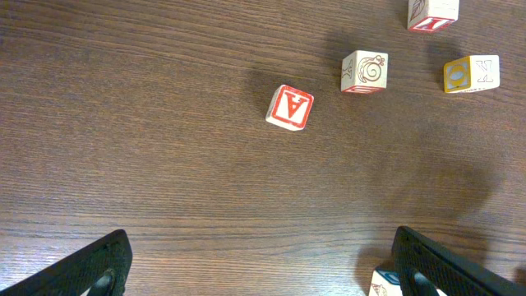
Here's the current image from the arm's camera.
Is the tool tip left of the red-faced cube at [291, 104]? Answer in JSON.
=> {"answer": true}
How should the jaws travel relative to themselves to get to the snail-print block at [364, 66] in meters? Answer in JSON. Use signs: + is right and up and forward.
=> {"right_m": 0.089, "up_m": 0.035, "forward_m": 0.169}
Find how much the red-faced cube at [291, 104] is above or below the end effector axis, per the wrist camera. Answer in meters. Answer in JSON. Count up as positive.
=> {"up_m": 0.007}
